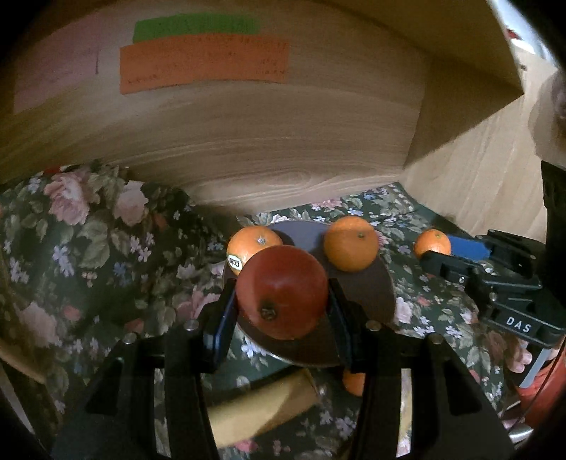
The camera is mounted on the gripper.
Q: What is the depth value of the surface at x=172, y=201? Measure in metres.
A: 0.218 m
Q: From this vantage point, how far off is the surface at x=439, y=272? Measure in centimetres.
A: 12.8 cm
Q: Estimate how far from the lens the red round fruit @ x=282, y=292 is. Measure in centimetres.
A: 9.2 cm
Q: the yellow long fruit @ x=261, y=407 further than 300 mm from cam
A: Nope
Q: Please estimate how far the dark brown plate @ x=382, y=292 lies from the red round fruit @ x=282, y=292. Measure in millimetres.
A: 186 mm
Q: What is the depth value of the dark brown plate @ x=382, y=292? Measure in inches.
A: 9.0 in
